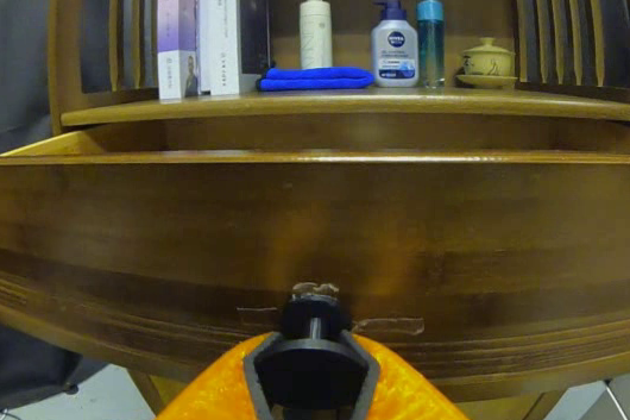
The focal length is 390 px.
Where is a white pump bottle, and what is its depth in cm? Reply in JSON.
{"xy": [315, 23], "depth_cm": 47.7}
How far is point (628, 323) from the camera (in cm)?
14.9
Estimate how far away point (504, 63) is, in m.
0.47
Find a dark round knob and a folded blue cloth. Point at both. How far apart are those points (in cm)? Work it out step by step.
Dark round knob: at (313, 319), depth ≈ 14.0 cm
Folded blue cloth: at (315, 80), depth ≈ 44.7 cm
Gap across the image ≈ 20.3 cm
Depth gap = 44.7 − 14.0 = 30.7 cm
Straight-line distance = √(gap across the image² + depth gap²) = √(20.3² + 30.7²) = 36.8 cm
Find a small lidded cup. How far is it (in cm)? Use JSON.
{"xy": [487, 62], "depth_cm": 47.2}
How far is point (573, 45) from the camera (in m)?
0.36
